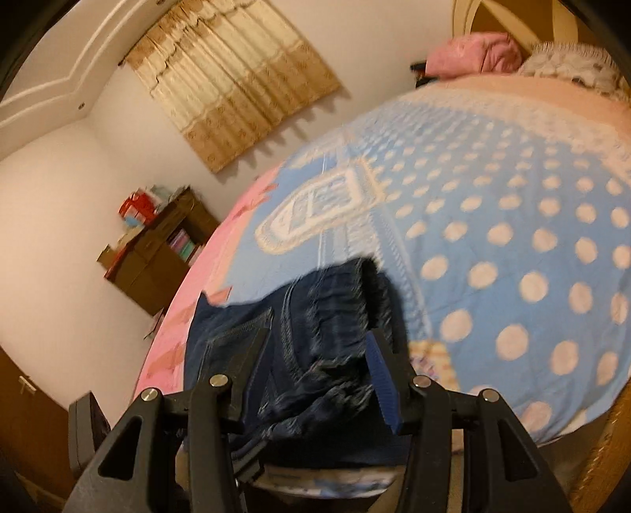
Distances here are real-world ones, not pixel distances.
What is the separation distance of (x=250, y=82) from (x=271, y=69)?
229 mm

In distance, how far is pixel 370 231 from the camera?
1.190 feet

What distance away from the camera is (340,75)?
5.394 feet

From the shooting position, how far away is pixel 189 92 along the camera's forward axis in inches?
63.32

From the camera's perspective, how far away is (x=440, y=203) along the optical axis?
31.1 cm

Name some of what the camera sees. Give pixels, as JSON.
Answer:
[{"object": "crumpled waistband", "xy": [347, 288]}]

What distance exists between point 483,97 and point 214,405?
101.2 centimetres

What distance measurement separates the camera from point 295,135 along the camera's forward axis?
2.037 m

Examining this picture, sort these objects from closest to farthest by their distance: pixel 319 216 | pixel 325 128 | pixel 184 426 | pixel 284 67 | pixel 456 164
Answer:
pixel 184 426 < pixel 456 164 < pixel 319 216 < pixel 284 67 < pixel 325 128

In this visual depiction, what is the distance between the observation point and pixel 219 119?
1.823m

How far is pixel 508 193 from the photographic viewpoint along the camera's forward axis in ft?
0.780

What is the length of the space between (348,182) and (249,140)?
6.235 ft

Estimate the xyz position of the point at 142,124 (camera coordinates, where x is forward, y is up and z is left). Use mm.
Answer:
(1776, 1631, 1947)

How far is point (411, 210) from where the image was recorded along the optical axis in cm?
34.2

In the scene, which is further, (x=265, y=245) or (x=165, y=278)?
(x=165, y=278)

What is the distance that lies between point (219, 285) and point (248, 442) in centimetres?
42.6

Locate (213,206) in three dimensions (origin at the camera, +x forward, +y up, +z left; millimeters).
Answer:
(2474, 727, 1176)

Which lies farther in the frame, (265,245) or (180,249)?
(180,249)
